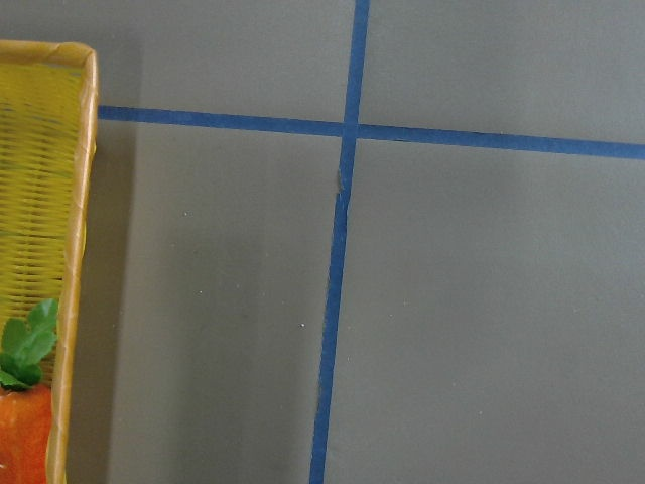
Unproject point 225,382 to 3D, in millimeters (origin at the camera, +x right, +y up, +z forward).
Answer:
(-71, -102, 335)

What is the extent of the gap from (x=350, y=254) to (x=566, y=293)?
15.1 cm

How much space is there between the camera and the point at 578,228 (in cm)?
31.9

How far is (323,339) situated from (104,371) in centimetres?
16.1

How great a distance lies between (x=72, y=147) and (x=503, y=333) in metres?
0.332

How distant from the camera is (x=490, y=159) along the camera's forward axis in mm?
323

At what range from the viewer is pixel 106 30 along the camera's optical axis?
341 millimetres

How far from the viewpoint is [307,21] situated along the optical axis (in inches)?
13.07

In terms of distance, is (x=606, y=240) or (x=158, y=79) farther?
(x=158, y=79)

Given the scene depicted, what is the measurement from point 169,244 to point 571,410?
30.4cm

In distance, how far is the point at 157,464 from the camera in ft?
1.105

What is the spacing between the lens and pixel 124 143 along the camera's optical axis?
33.9 centimetres

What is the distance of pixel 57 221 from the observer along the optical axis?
33.6 cm

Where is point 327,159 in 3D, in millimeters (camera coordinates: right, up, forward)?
(2, 57, 331)

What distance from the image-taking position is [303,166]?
0.332 meters

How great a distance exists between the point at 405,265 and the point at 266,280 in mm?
99

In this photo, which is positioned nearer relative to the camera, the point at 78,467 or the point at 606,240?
the point at 606,240

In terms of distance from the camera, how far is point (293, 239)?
332 mm

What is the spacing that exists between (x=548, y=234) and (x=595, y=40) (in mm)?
136

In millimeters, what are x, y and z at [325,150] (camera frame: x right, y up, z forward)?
(1, 64, 331)
